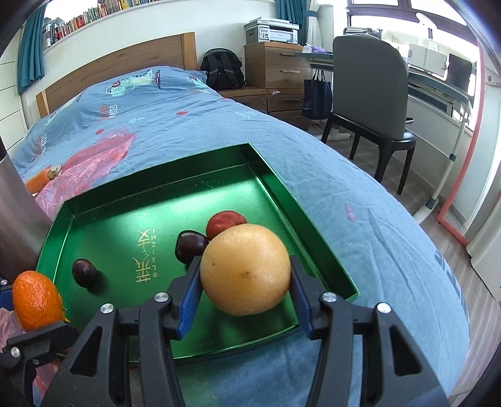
width of the yellow fruit	1.8 inches
